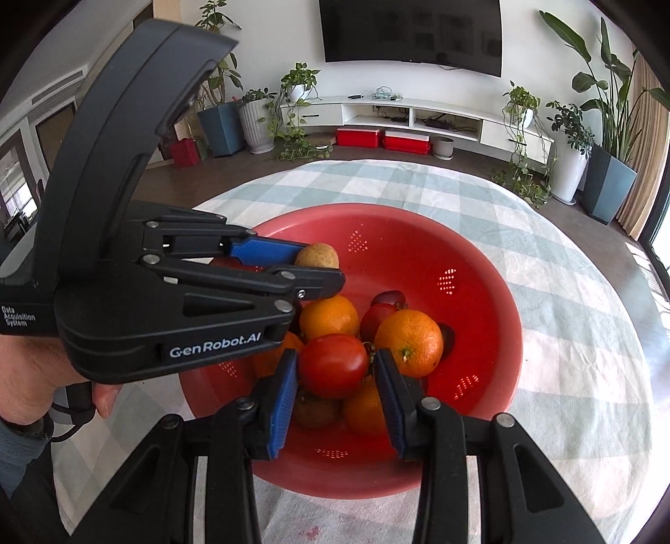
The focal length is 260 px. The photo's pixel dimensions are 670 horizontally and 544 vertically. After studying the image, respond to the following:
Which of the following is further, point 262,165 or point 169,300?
point 262,165

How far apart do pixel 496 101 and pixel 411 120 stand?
728 millimetres

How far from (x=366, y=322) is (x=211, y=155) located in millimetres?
2879

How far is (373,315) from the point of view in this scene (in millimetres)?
161

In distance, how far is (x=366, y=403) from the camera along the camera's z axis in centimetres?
11.8

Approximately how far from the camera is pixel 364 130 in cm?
167.7

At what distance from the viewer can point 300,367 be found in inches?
4.37

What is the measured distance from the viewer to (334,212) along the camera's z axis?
0.198 m

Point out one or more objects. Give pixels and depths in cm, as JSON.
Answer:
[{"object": "tomato", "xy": [333, 364], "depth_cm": 10.6}]

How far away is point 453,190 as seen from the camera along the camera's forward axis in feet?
1.068

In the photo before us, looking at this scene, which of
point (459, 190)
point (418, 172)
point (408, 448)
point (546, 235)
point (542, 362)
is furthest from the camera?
point (418, 172)

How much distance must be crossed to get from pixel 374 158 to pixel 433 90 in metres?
0.772

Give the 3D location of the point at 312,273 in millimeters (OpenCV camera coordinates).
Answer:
(-12, -9, 135)

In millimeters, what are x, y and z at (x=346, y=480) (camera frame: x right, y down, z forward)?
(4, 68, 74)

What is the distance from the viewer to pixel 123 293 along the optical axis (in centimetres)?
5.6

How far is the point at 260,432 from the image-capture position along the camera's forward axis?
0.065m

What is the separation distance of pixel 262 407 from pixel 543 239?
35.0 centimetres
